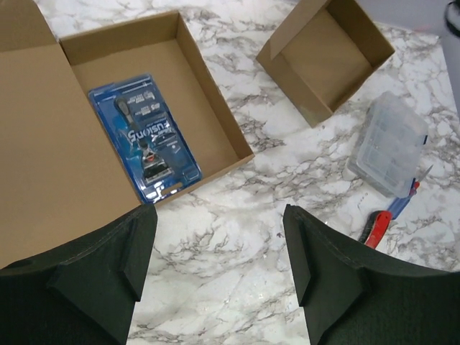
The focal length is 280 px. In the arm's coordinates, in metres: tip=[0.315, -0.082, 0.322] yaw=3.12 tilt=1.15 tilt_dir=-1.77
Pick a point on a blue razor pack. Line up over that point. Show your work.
Blue razor pack: at (131, 108)
Spot straight below the gripper: (154, 234)
Error right in the image: about -0.048 m
Error up in the image: about 0.195 m
Image right, in the arm's axes = (cos(yaw), sin(yaw)) = (cos(3.12), sin(3.12)) = (-1.000, 0.022)
Image up, in the arm's axes = (-sin(yaw), cos(yaw)) = (-0.022, -1.000)
Move = error right * image right + error up * image up = -0.048 * (-1.000, 0.022) + 0.195 * (-0.022, -1.000) = (0.044, -0.196) m
Target = tip + move = (0.315, -0.082) + (0.044, -0.196) = (0.359, -0.278) m
Distance to move = sqrt(0.044^2 + (-0.196)^2) = 0.201 m
Lined up before the move (within 0.02 m)? 0.201 >= 0.02, so no
